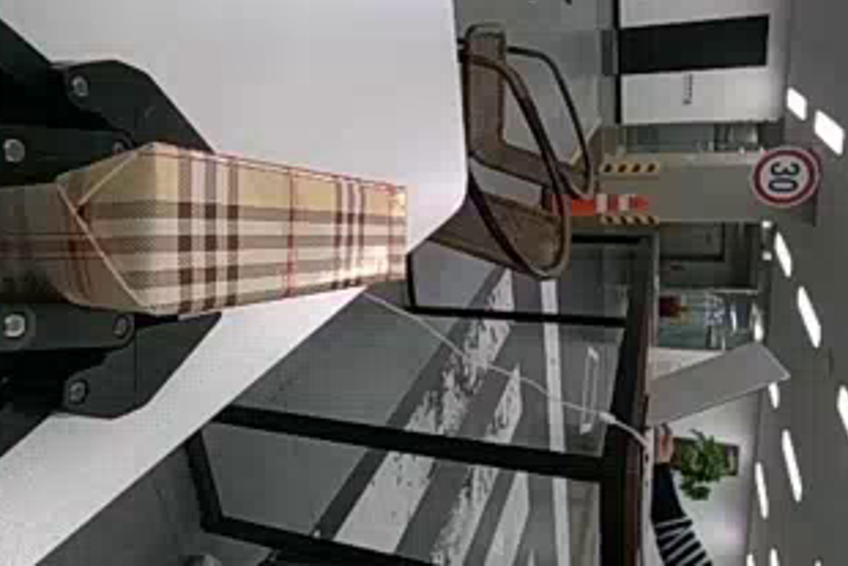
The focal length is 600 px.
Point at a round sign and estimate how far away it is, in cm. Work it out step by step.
Position in the image: (786, 179)
Opposite edges: (753, 177), (819, 177)
Size in pixels = 819 - 753 = 66 px
True size ≈ 45.5 cm
Depth = focal length × true size / size in pixels = 600 × 45.5 / 66 = 413.6 cm
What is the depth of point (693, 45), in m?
9.40
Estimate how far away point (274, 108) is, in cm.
31.6
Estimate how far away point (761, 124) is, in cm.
943.2
